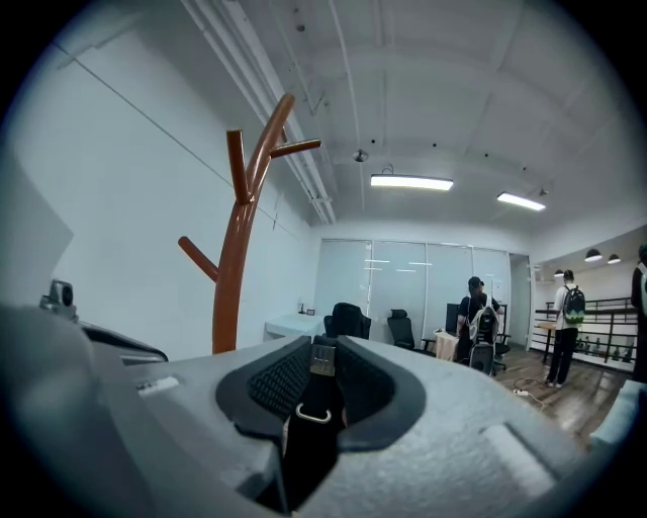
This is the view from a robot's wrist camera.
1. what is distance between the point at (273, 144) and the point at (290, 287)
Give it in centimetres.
Around 258.5 cm
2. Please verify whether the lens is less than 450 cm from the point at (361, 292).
Yes
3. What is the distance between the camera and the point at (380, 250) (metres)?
Around 3.012 m
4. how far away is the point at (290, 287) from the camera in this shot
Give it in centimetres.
Around 265.0 cm
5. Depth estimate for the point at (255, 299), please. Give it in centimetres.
Around 176.5 cm
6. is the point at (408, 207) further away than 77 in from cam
Yes
